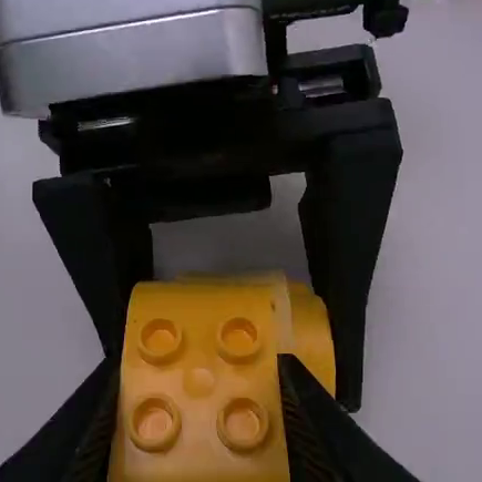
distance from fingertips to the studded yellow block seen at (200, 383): 1.0 cm
